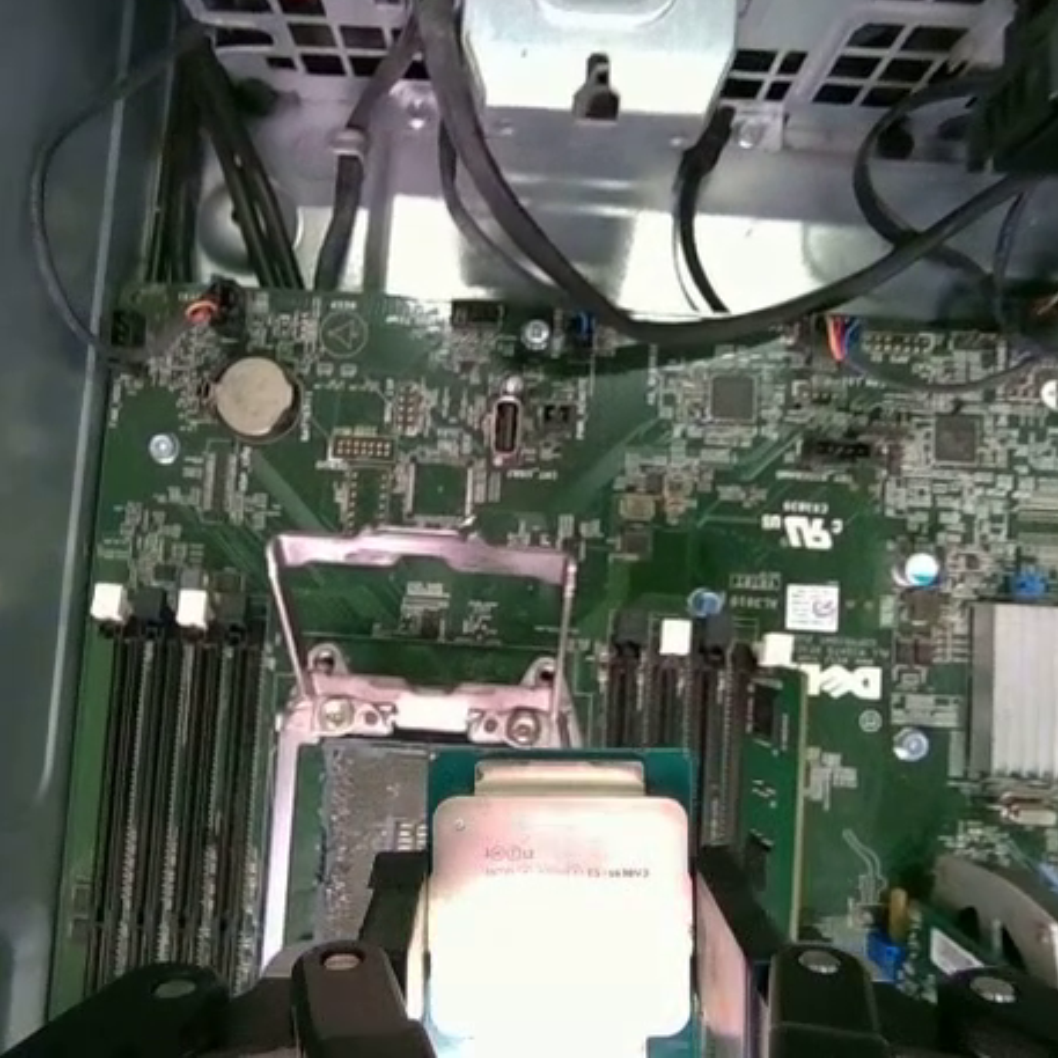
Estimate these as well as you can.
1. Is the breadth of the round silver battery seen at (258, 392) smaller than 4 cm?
yes
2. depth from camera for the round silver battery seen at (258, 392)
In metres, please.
0.233 m
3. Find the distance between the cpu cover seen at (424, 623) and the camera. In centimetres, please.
23.4 cm
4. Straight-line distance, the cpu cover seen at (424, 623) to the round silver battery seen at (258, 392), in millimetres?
72 mm
